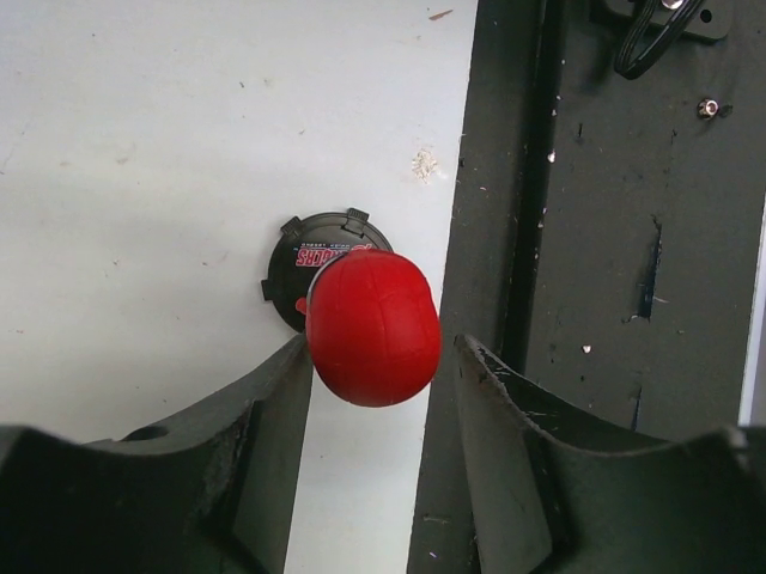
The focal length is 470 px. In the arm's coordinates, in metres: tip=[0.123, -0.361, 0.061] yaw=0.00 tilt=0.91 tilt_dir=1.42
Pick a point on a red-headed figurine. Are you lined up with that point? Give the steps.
Red-headed figurine: at (374, 325)
Spot straight below the gripper: (381, 346)
Error right in the image ≈ -0.009 m
Error up in the image ≈ 0.009 m
Image right, in the arm's axes = (cos(yaw), sin(yaw)) = (cos(0.00), sin(0.00)) = (1.000, 0.000)
Image up, in the arm's axes = (-sin(yaw), cos(yaw)) = (0.000, 1.000)
Move = error right × image right + error up × image up = -0.009 × (1.000, 0.000) + 0.009 × (0.000, 1.000) = (-0.009, 0.009) m
New position = tip + move = (0.123, -0.361) + (-0.009, 0.009) = (0.114, -0.352) m
Length of the move = √((-0.009)² + 0.009²) = 0.013 m
Lined up (within 0.02 m)? 0.013 < 0.02, so yes
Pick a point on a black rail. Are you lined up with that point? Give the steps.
Black rail: at (599, 239)
Spot straight below the gripper: (381, 346)
Error right in the image ≈ 0.112 m
Error up in the image ≈ 0.042 m
Image right, in the arm's axes = (cos(yaw), sin(yaw)) = (cos(0.00), sin(0.00)) = (1.000, 0.000)
Image up, in the arm's axes = (-sin(yaw), cos(yaw)) = (0.000, 1.000)
Move = error right × image right + error up × image up = 0.112 × (1.000, 0.000) + 0.042 × (0.000, 1.000) = (0.112, 0.042) m
New position = tip + move = (0.123, -0.361) + (0.112, 0.042) = (0.235, -0.319) m
Length of the move = √(0.112² + 0.042²) = 0.120 m
Lined up (within 0.02 m)? 0.120 ≥ 0.02, so no
